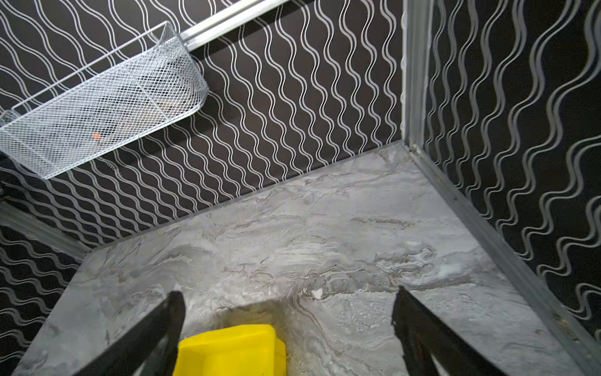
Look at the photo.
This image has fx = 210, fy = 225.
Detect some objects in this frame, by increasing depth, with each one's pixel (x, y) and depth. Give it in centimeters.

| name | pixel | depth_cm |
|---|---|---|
| white wire mesh basket | [151, 82] | 35.5 |
| yellow plastic bin | [253, 350] | 37.4 |

